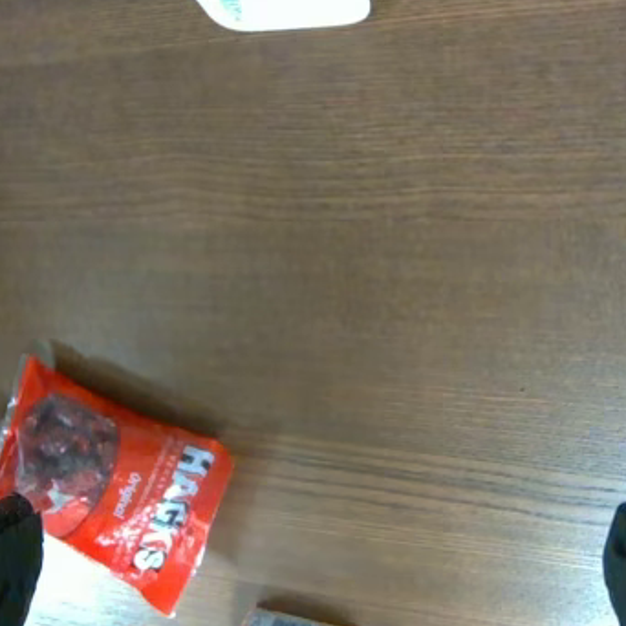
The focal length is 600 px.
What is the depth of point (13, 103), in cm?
38.8
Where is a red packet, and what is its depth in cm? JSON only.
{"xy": [119, 478], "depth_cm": 36.6}
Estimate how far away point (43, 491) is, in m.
0.37
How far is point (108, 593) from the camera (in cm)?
42.3
